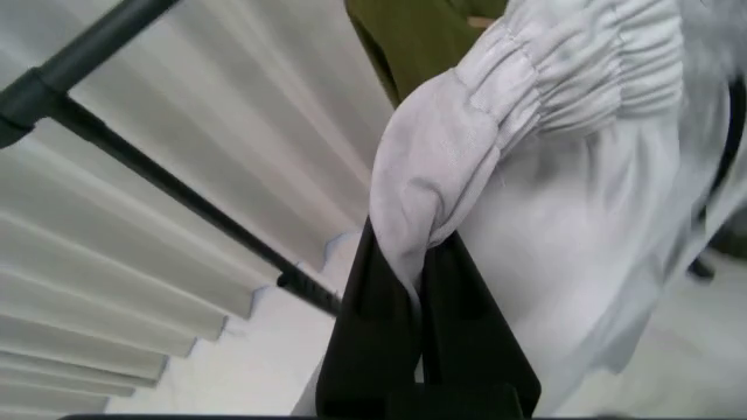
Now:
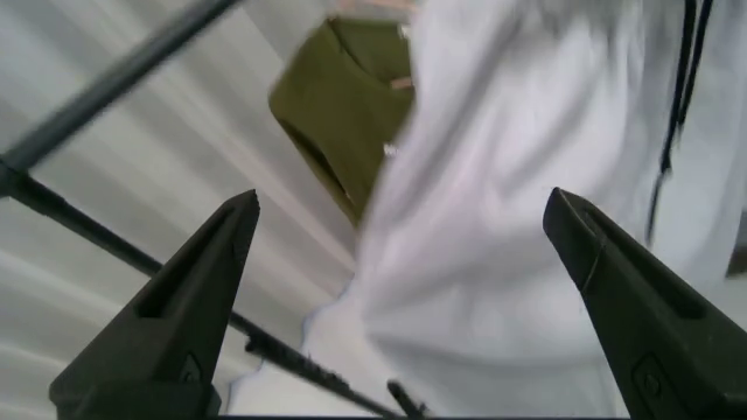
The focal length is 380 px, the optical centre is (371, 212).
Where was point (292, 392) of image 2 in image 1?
[310, 307]
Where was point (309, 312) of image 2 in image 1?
[334, 236]
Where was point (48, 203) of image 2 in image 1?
[90, 128]
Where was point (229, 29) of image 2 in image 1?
out of view
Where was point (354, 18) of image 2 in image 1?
out of view
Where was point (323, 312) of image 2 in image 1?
[347, 237]
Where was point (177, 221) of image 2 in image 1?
[209, 130]
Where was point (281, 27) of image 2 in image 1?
out of view
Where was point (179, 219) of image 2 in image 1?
[210, 129]
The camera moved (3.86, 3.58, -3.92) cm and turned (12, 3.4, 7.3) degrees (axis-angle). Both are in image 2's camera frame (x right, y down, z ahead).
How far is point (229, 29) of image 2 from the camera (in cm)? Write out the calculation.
Match in image 1: out of view, so can't triangulate
Depth ≈ 92.1 cm
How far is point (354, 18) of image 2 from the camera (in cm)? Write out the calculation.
Match in image 1: out of view, so can't triangulate
Depth ≈ 47.1 cm
